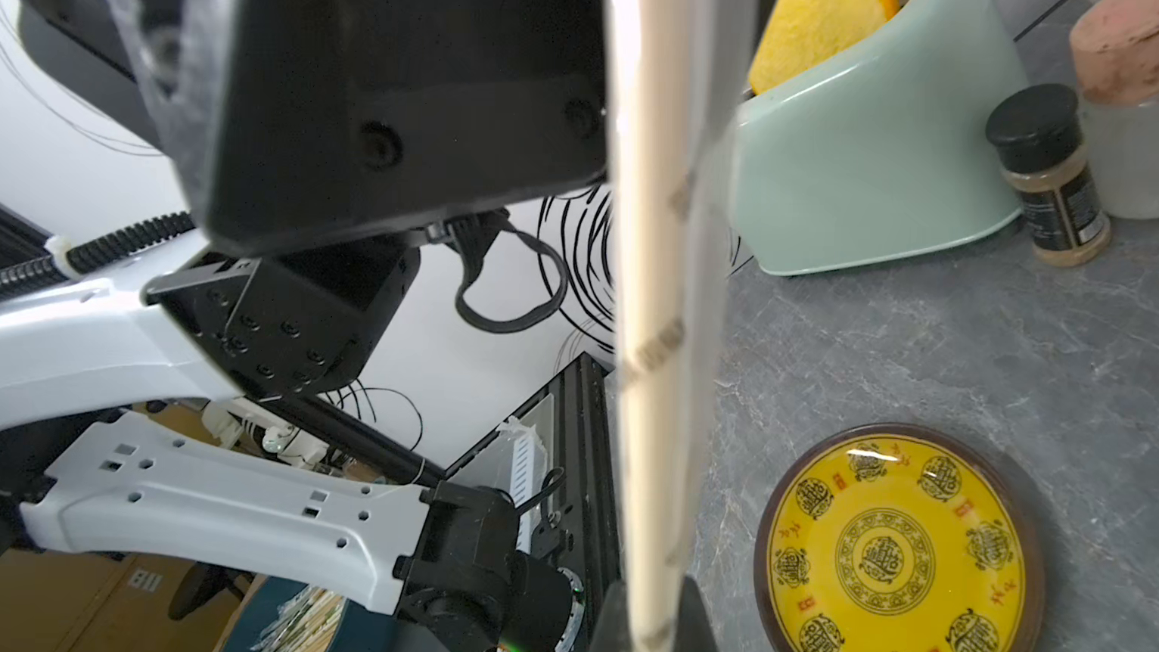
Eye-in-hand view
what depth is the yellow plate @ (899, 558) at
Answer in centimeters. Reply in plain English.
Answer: Along the camera's viewing axis, the yellow plate @ (899, 558) is 28.2 cm out.
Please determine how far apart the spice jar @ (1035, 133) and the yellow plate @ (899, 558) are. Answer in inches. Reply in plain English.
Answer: The straight-line distance between the spice jar @ (1035, 133) and the yellow plate @ (899, 558) is 8.8 in.
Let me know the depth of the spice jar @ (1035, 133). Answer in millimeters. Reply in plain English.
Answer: Measured from the camera, the spice jar @ (1035, 133) is 263 mm away.
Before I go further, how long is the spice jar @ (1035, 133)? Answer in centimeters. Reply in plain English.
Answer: At full length, the spice jar @ (1035, 133) measures close to 10.8 cm.
